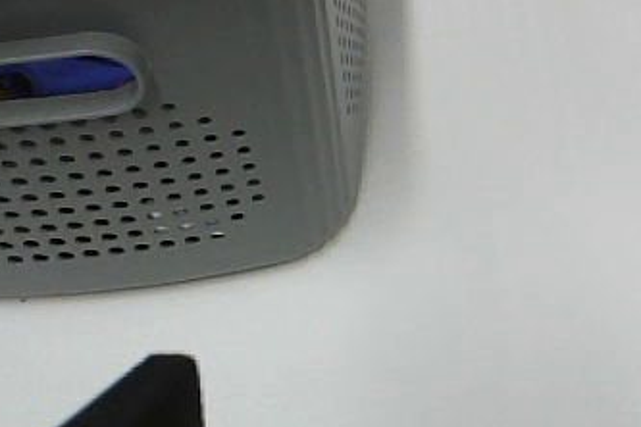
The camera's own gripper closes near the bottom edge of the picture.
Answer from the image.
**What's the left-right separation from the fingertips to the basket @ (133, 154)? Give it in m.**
left by 0.117 meters

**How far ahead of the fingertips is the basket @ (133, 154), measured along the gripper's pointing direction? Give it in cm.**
23.2 centimeters

